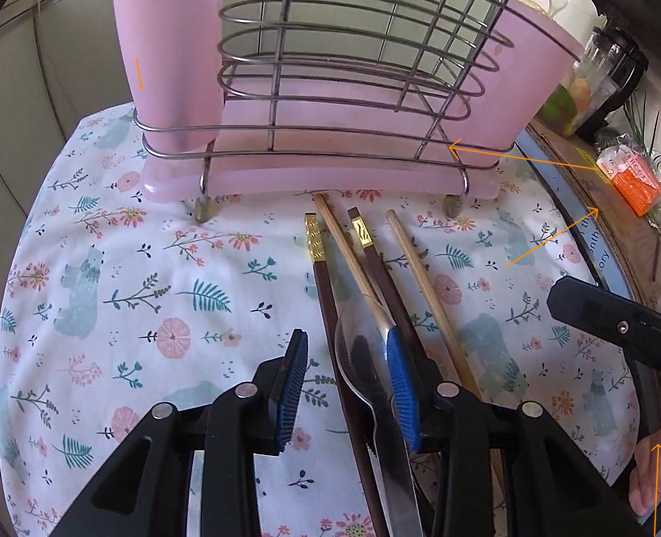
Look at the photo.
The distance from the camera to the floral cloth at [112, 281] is 13.8 cm.
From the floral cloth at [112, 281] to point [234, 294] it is 8.1 cm.
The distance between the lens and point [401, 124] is 19.5 cm.
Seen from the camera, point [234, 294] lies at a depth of 14.8 cm.
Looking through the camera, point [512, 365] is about 15.0 cm away.
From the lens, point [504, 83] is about 12.4 cm away.
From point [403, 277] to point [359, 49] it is 88.7 cm.
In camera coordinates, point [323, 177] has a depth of 16.4 cm.
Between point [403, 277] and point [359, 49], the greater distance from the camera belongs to point [359, 49].
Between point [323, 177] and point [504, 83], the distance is 13.0 cm.
